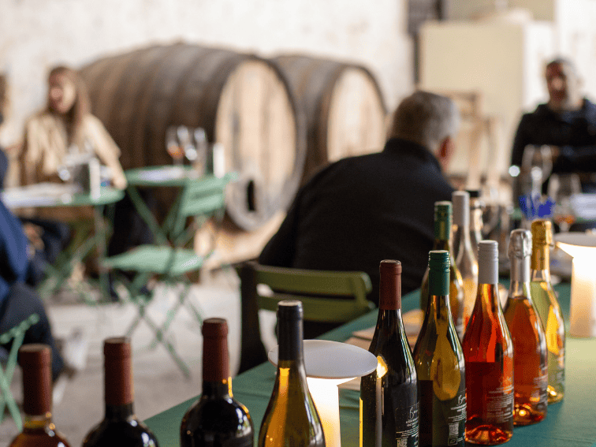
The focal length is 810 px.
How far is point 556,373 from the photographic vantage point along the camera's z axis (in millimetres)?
1253

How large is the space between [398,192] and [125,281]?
3110mm

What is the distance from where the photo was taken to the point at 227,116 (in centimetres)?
492

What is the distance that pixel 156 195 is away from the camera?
192 inches

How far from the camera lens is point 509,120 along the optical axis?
29.5 ft

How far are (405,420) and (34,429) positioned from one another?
1.42ft

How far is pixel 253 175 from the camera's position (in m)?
5.27

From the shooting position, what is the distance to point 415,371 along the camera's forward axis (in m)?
0.96

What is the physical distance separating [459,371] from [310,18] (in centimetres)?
692

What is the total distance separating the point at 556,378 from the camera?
125 cm

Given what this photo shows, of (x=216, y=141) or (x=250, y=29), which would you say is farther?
(x=250, y=29)

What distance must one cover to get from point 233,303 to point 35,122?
5.22 ft

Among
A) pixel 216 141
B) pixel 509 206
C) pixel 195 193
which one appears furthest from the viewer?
pixel 216 141

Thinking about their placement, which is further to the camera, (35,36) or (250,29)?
(250,29)

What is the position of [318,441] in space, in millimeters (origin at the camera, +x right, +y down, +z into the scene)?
(21, 224, 828)

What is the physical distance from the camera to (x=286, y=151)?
18.1ft

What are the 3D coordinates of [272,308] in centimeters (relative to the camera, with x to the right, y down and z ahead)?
(-6, 21, 203)

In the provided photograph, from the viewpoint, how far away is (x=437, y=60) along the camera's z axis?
30.2ft

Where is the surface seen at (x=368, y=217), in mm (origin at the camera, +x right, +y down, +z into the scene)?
(196, -18, 2243)

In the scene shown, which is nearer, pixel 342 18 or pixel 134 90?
pixel 134 90

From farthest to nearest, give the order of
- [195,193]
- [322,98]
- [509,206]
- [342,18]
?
[342,18]
[322,98]
[195,193]
[509,206]

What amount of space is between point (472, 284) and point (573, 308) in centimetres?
21

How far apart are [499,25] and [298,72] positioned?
3.89 meters
